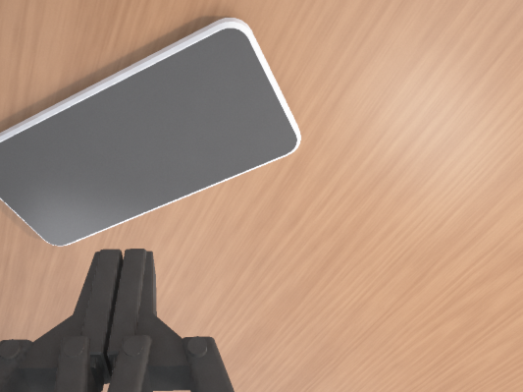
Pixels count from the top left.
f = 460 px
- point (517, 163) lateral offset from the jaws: right 0.187 metres
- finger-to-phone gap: 0.091 metres
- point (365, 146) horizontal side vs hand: right
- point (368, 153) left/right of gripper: right
